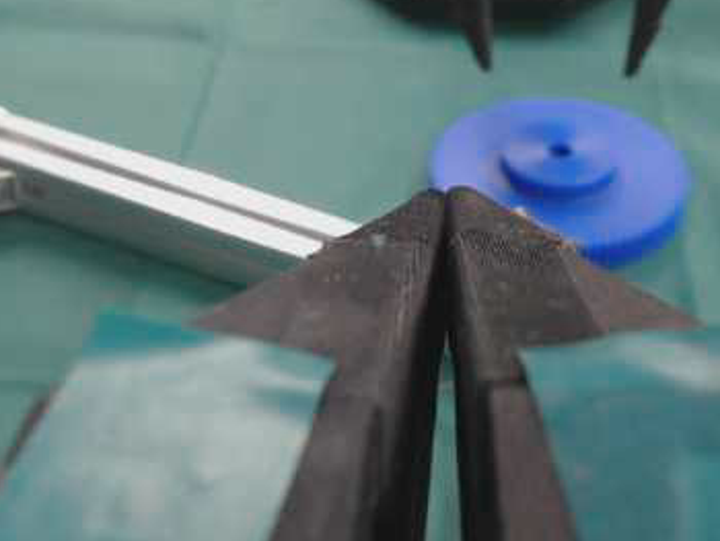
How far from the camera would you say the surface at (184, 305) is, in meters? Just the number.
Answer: 0.526
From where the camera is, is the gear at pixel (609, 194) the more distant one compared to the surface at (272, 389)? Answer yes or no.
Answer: yes
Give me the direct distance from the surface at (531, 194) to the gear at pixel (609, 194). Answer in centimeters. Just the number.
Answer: 3.3
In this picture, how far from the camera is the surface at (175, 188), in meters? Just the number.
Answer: 0.534
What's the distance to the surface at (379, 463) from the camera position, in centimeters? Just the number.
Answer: 6.7
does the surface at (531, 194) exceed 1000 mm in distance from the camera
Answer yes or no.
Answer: no
